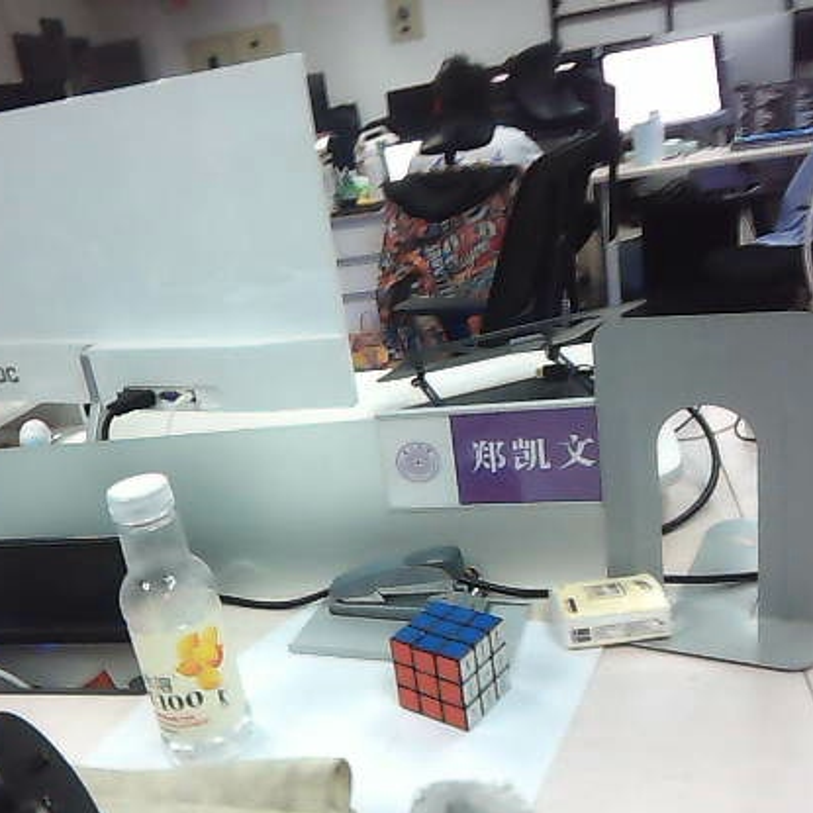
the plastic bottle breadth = 6.2 cm
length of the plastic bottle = 19.5 cm
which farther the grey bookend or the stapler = the grey bookend
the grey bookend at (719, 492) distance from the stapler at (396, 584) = 35.4 cm
